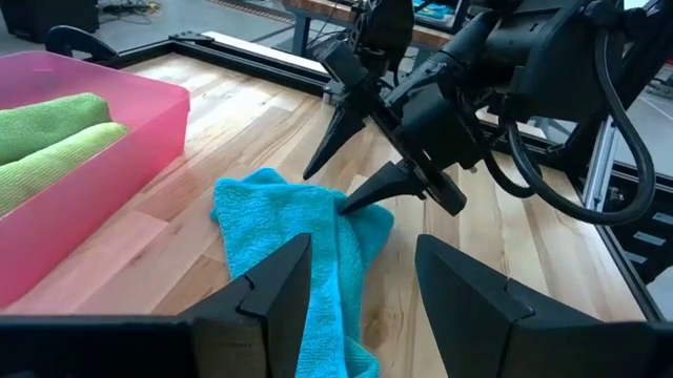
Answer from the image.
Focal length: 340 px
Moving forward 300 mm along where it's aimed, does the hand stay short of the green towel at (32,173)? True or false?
false

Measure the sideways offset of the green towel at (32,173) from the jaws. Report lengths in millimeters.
left by 241

